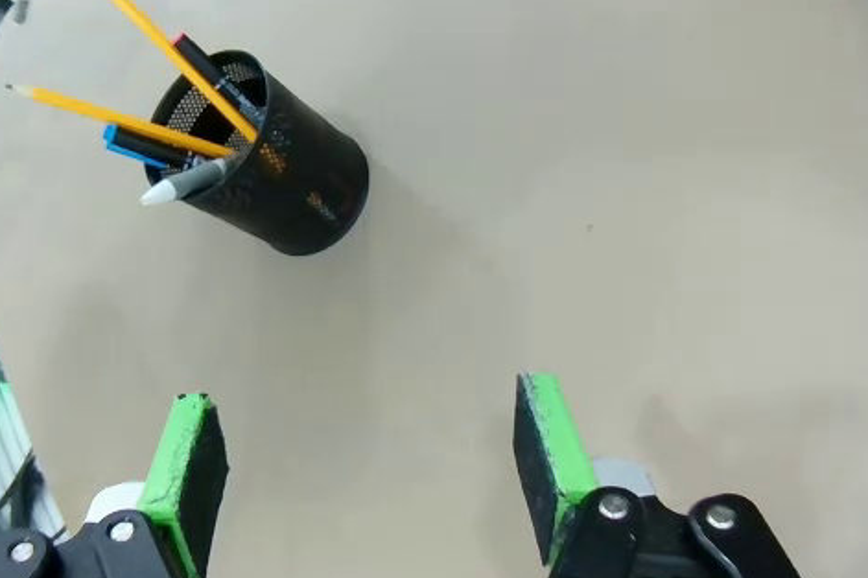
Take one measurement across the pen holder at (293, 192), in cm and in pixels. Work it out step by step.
Physical size ≈ 12.3 cm
Edges: (170, 89), (344, 233)
Size in pixels = √((344 − 170)² + (233 − 89)²) = 226 px
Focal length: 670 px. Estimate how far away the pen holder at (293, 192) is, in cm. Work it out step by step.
Depth = focal length × physical size / size in pixels = 670 × 12.3 / 226 = 36.5 cm
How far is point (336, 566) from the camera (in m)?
0.325
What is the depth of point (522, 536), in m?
0.285
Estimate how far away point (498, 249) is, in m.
0.330
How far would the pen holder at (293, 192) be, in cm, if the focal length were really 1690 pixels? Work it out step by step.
Depth = focal length × physical size / size in pixels = 1690 × 12.3 / 226 = 92.0 cm
